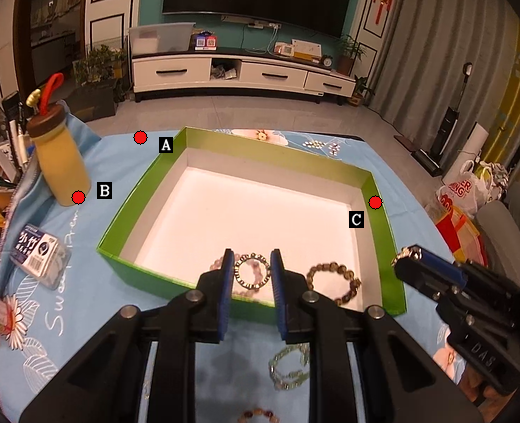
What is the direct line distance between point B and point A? 16.8 centimeters
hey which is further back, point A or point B Point A
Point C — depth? 25.5 centimeters
